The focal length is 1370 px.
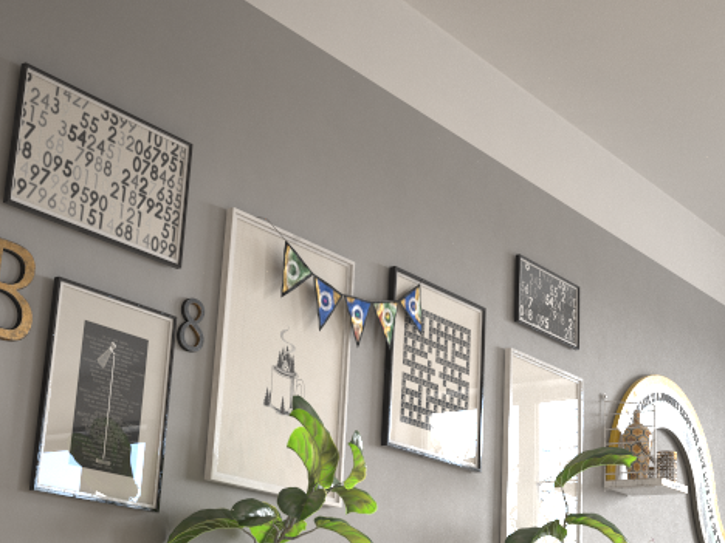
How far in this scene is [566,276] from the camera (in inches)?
222

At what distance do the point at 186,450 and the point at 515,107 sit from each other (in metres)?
2.36

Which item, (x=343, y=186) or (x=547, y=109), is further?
(x=547, y=109)

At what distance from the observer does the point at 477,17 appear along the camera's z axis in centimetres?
499

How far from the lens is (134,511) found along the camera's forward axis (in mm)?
3530

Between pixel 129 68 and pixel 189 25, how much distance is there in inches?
12.0

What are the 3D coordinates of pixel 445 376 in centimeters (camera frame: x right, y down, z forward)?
(29, 37, 475)

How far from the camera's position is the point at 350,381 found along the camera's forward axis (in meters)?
4.35

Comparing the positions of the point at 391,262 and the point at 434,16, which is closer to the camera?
the point at 391,262

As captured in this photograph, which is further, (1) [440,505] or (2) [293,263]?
(1) [440,505]

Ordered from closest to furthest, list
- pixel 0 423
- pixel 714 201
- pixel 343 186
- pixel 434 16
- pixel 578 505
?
pixel 0 423 < pixel 343 186 < pixel 434 16 < pixel 578 505 < pixel 714 201

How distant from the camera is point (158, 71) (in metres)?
3.83

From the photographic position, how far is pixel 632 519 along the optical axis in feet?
19.1

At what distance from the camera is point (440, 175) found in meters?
4.95

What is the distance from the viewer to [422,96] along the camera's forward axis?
194 inches

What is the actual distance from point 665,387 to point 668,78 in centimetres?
154

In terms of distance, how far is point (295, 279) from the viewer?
4097mm

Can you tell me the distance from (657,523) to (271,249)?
276cm

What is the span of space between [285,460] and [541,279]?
1.76 meters

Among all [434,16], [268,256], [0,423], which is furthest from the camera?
[434,16]

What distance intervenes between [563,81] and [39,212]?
268cm

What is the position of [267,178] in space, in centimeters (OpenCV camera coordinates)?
(-29, -28, 415)

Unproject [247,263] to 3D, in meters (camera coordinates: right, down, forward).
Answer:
(-0.33, -0.02, 3.99)
